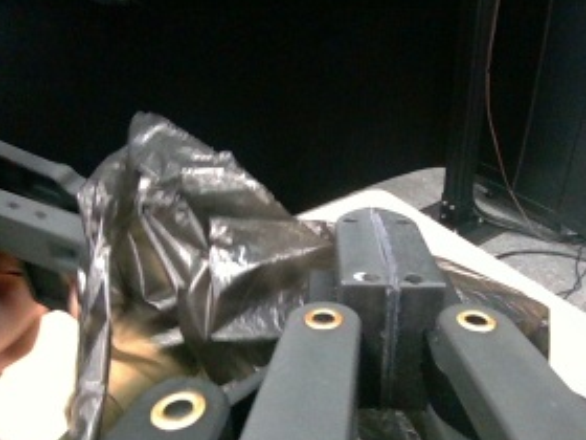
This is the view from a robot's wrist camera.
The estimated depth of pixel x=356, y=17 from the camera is 1.23 m.
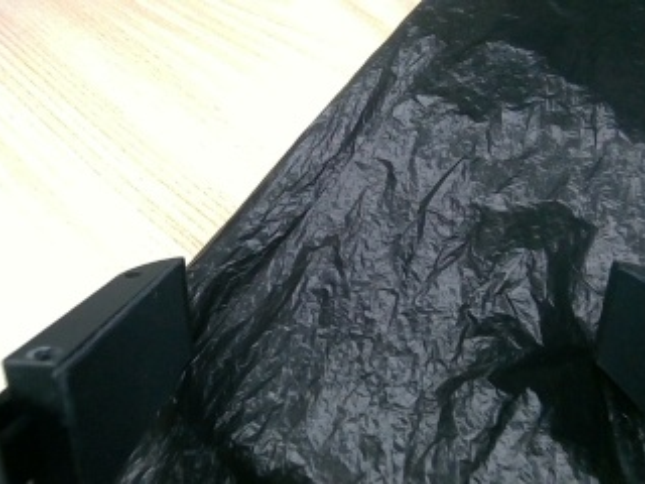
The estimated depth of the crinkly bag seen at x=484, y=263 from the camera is 0.10 m.
